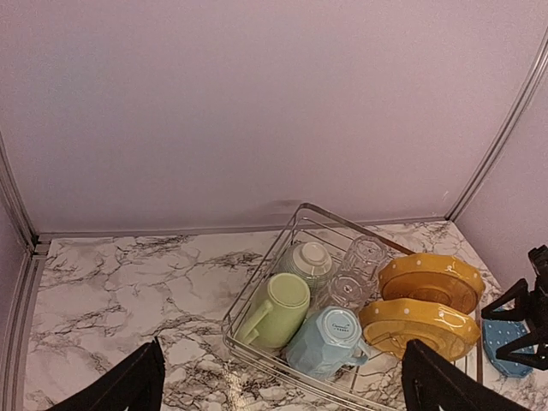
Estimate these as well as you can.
The pale green cup is approximately 7 centimetres in width.
The distance from the light blue mug at 324,346 to the rack at 370,387 is 18 centimetres.
The z-distance from the camera to the pale green cup is 35 centimetres.
